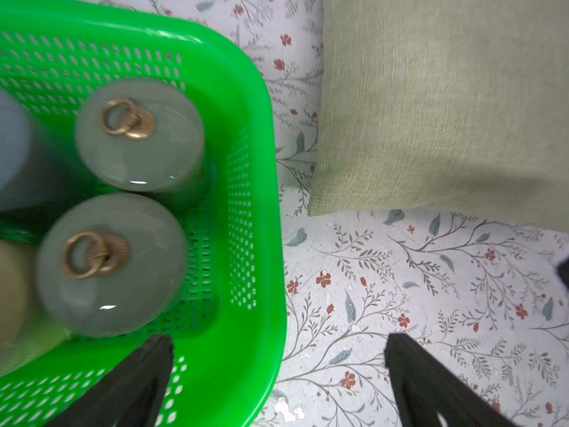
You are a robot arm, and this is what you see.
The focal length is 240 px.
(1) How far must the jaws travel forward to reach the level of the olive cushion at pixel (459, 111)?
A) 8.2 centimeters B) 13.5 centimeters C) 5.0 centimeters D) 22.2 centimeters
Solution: B
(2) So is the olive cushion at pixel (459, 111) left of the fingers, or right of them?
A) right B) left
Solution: A
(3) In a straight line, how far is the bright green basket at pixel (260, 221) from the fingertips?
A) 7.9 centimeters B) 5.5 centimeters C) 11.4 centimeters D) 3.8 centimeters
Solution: A
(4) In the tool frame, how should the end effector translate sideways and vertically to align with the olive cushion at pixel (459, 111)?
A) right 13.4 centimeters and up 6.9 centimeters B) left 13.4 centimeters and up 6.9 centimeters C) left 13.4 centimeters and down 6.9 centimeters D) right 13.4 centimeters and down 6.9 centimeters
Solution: A
